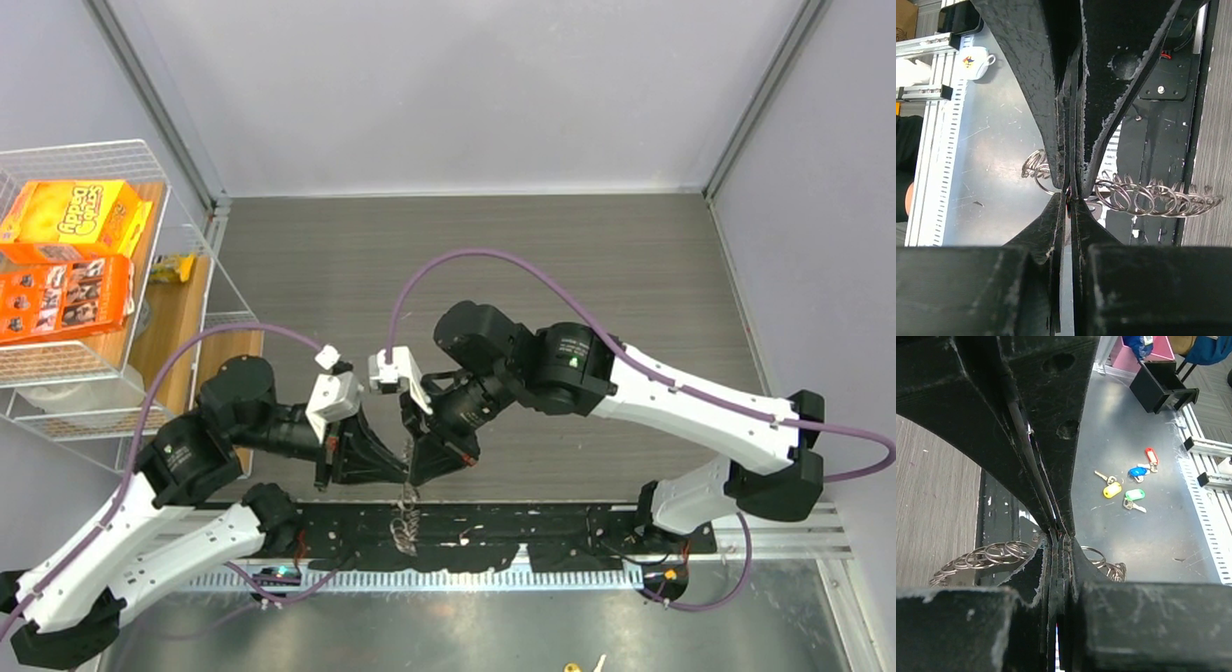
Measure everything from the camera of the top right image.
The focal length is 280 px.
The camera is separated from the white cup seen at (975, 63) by 21.5 inches.
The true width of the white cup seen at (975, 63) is 2.8 inches.
